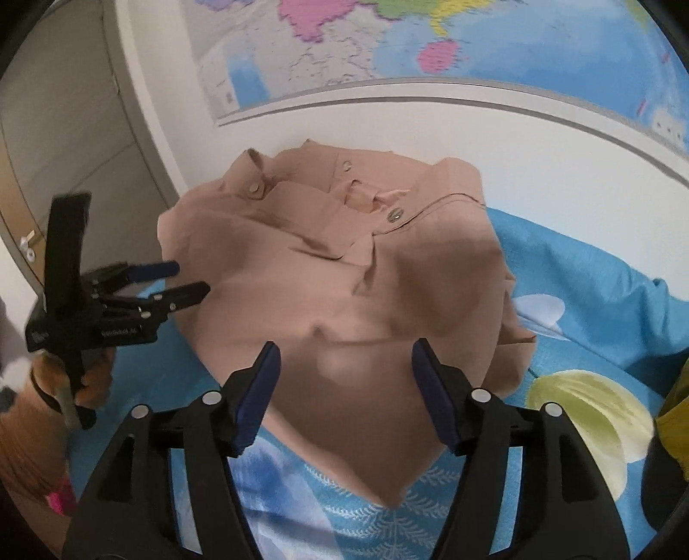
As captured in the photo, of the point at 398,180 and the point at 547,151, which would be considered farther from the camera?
the point at 398,180

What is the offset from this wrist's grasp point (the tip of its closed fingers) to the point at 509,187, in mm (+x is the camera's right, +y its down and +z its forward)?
(135, -114, 50)

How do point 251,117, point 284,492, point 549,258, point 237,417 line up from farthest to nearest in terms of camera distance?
point 251,117, point 549,258, point 284,492, point 237,417

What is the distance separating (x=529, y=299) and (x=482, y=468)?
0.583ft

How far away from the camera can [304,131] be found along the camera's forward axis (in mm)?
325

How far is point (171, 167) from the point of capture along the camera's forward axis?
943 millimetres

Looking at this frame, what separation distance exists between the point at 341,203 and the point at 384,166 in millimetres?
61

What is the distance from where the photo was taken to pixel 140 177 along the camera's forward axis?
85.4 cm

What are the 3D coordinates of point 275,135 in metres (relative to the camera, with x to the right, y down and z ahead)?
(-0.113, -0.239, 0.378)

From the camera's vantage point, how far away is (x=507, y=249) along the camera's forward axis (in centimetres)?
18.8

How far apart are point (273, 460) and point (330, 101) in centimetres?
34.6

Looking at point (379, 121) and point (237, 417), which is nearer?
point (237, 417)

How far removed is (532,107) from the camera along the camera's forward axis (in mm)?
121

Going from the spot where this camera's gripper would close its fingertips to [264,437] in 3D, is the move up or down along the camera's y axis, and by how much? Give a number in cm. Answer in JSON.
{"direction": "down", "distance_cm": 6.5}

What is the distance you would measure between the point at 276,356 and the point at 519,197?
0.212 metres

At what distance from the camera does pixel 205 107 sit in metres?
0.468

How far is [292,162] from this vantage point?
13.48 inches

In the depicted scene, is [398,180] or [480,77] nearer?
[480,77]

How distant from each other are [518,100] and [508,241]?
11.5 centimetres

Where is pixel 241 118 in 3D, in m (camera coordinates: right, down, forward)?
(-0.196, -0.310, 0.410)

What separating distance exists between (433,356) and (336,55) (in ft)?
0.955

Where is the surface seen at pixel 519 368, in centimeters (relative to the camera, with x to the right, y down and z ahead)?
(9.2, 4.6, 11.1)

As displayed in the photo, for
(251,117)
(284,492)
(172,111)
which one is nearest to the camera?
(284,492)

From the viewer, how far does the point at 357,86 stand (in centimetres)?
22.1

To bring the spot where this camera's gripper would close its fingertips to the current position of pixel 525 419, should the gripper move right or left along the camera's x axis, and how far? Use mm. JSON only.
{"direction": "right", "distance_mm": 57}

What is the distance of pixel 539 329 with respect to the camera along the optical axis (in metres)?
0.158

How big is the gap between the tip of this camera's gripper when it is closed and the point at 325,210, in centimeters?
18.5
